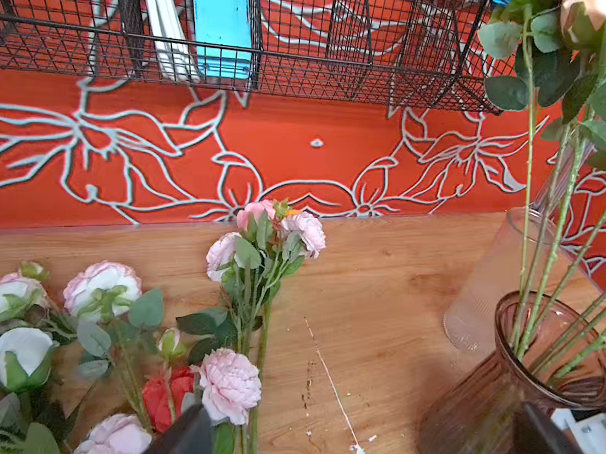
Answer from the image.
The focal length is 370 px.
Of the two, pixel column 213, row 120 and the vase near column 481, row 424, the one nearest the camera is the vase near column 481, row 424.
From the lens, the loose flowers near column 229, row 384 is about 14.7 inches away.
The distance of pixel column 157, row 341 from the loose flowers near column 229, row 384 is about 5.7 inches.
